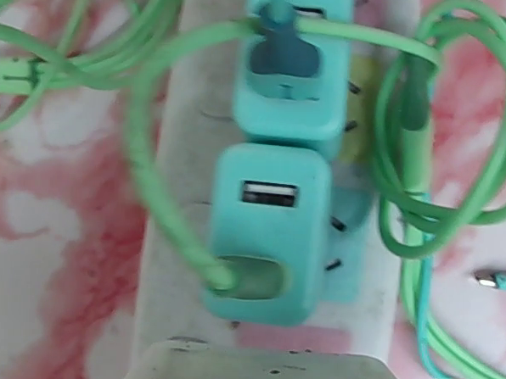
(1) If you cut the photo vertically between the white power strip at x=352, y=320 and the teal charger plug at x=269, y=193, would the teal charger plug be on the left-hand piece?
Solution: Yes.
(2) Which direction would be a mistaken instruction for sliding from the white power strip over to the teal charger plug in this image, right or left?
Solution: Right.
